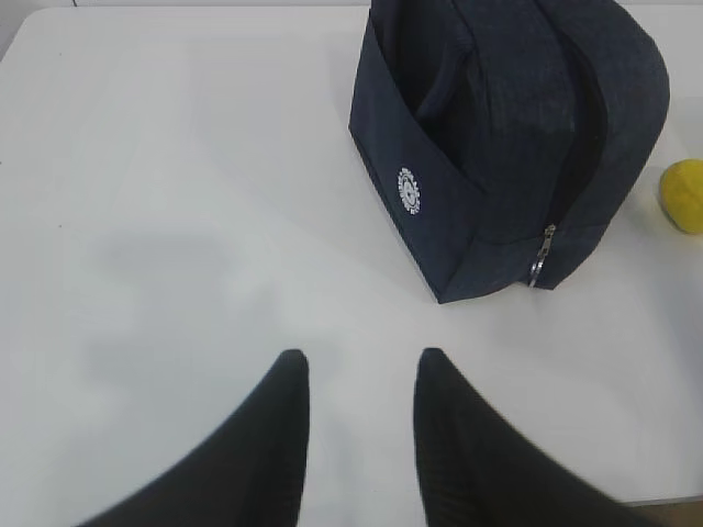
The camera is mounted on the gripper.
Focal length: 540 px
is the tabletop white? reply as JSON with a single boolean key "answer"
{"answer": true}

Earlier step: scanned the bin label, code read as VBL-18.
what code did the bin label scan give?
The bin label scan gave VBL-18.

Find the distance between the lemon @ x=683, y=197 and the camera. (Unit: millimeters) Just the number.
408

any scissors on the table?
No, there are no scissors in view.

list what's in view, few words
dark navy bag, rounded yellow object, white tabletop, gripper fingers

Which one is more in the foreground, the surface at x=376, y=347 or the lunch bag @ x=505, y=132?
lunch bag @ x=505, y=132

